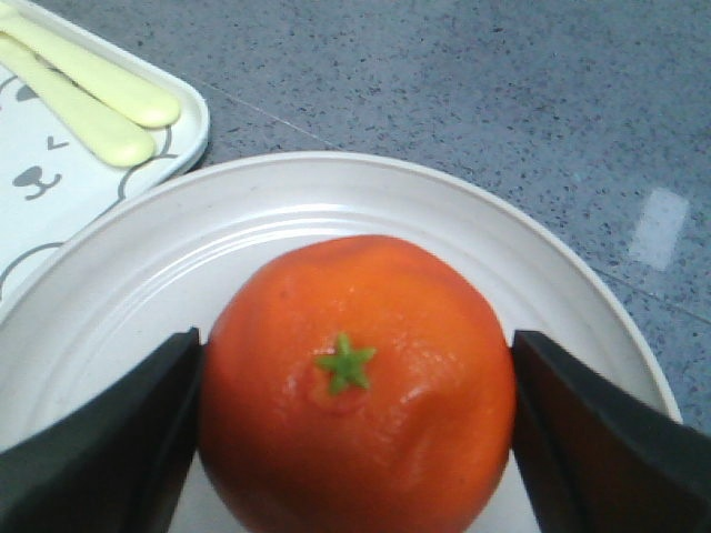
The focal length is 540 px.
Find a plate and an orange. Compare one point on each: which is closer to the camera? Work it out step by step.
Plate: pixel (153, 271), depth ≈ 18.9 cm
Orange: pixel (357, 404), depth ≈ 8.6 cm
Comparison: 8.6 < 18.9
Closer: orange
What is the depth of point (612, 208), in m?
0.227
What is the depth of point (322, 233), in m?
0.204
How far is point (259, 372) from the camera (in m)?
0.091
